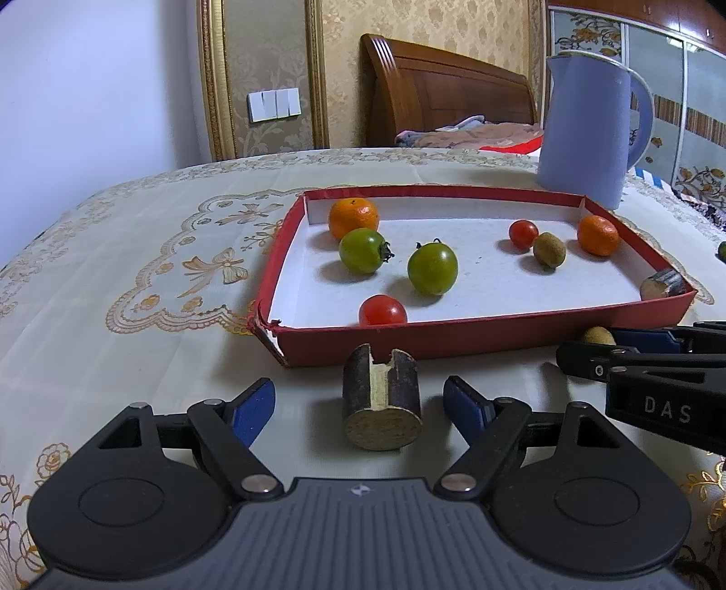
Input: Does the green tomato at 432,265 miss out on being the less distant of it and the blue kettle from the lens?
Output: No
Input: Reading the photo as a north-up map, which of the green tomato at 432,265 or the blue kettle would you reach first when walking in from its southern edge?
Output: The green tomato
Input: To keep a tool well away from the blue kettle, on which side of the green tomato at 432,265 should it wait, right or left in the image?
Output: Left
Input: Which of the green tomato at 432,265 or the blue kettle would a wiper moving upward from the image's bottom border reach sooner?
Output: The green tomato
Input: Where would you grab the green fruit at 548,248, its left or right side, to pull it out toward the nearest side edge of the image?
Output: Right
